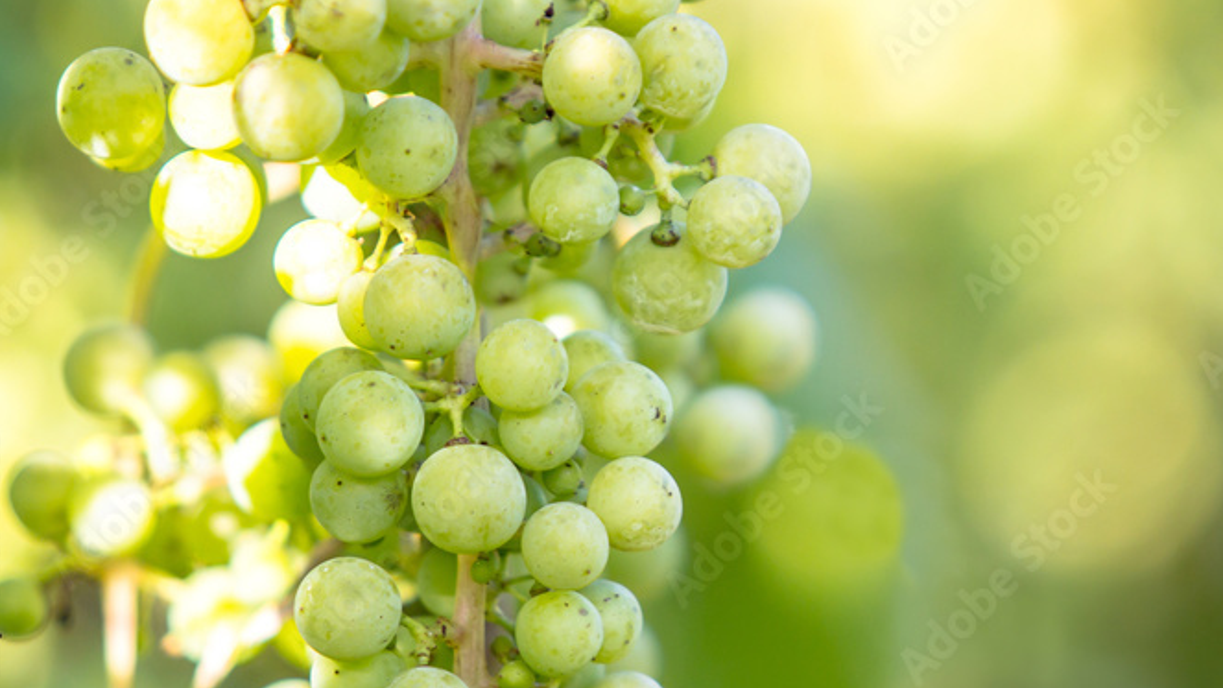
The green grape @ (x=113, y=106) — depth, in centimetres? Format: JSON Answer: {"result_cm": 24.1}
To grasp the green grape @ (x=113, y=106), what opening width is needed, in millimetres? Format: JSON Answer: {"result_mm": 13}
